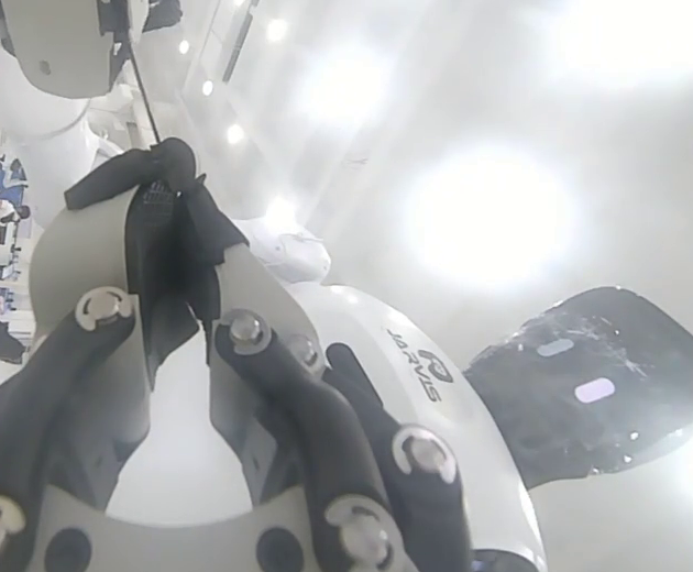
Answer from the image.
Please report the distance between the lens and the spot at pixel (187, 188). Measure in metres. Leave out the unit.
0.124
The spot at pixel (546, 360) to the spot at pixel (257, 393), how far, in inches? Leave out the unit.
22.3
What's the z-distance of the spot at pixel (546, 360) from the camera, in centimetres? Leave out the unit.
61.3
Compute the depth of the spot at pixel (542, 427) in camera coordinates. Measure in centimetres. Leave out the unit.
58.8
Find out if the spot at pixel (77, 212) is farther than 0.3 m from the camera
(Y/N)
N.
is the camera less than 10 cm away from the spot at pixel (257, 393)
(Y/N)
Y.
